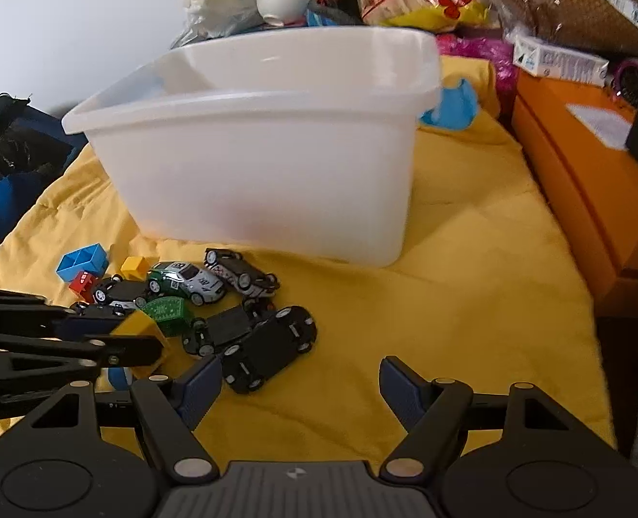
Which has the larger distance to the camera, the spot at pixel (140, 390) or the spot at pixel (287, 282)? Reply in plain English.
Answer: That would be the spot at pixel (287, 282).
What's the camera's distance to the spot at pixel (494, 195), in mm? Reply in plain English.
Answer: Depth: 292 mm.
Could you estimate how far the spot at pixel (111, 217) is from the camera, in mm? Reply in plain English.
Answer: Roughly 330 mm from the viewpoint.
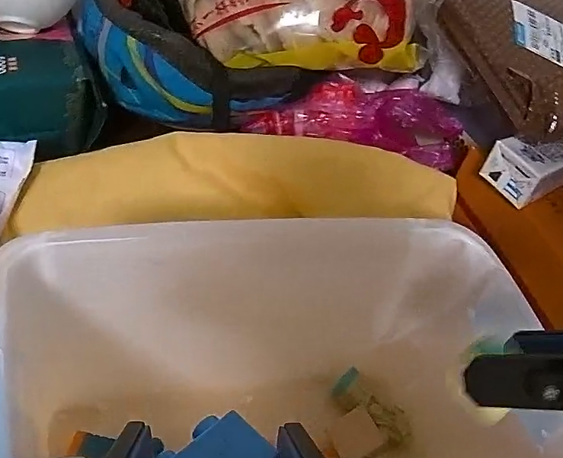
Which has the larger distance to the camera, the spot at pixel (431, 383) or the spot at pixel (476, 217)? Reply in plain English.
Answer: That would be the spot at pixel (476, 217).
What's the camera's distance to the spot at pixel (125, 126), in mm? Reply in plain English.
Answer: Depth: 508 mm.
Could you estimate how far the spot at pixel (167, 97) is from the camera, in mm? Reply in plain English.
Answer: Roughly 474 mm from the viewpoint.
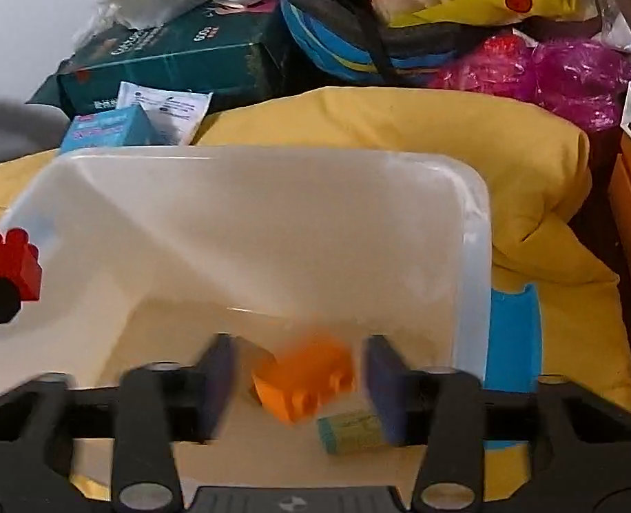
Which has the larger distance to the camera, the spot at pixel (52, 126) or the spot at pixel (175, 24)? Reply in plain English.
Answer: That would be the spot at pixel (52, 126).
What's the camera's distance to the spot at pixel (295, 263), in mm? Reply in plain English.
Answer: Depth: 318 mm.
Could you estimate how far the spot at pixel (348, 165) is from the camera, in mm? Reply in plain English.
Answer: Roughly 255 mm from the viewpoint.
